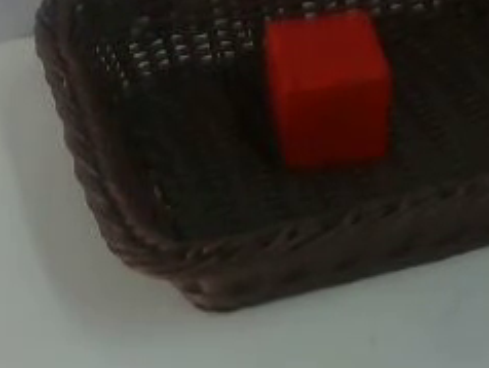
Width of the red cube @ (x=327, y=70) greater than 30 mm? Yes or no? Yes.
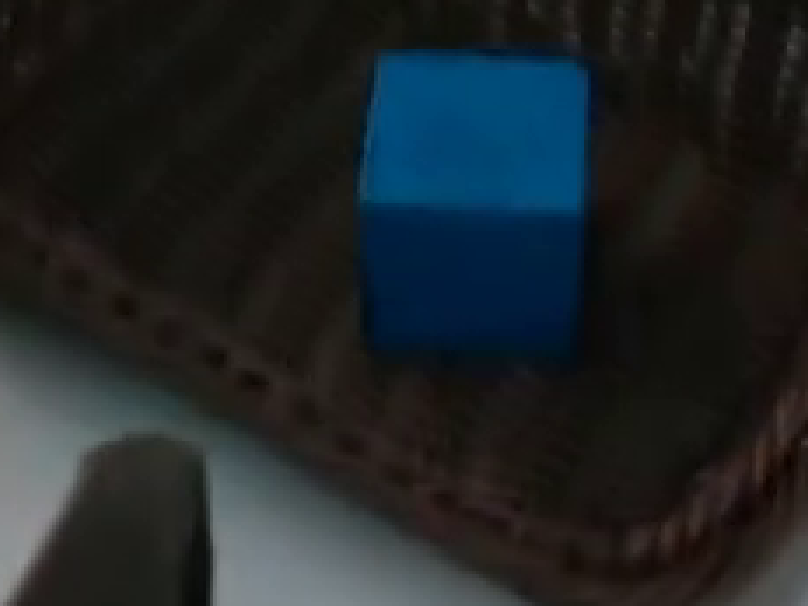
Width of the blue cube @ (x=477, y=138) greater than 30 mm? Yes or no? Yes.
